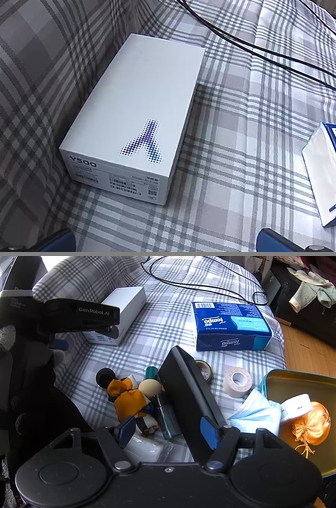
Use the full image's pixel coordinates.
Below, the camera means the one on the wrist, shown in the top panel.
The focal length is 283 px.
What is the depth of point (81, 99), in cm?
25.4
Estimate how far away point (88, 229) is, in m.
0.238
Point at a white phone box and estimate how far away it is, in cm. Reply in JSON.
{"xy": [135, 117], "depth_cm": 23.7}
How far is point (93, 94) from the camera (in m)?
0.249
